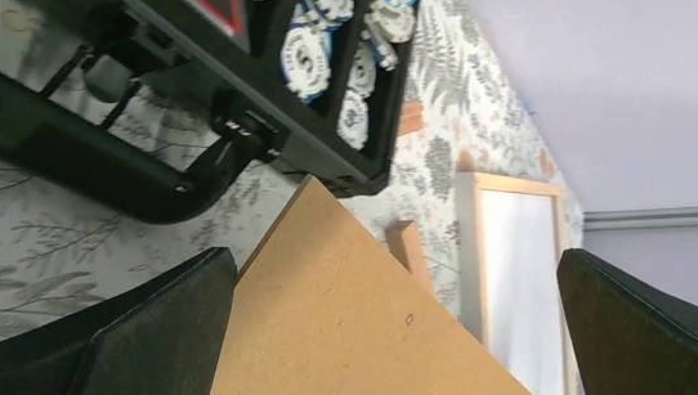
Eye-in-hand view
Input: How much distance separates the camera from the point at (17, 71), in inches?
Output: 8.8 in
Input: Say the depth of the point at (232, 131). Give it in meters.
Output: 0.256 m
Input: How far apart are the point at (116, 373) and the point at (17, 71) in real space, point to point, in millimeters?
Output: 179 mm
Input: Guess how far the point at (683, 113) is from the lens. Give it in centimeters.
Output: 68.9 cm
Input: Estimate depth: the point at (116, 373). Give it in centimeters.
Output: 9.0 cm
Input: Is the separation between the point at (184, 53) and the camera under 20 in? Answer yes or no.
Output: yes
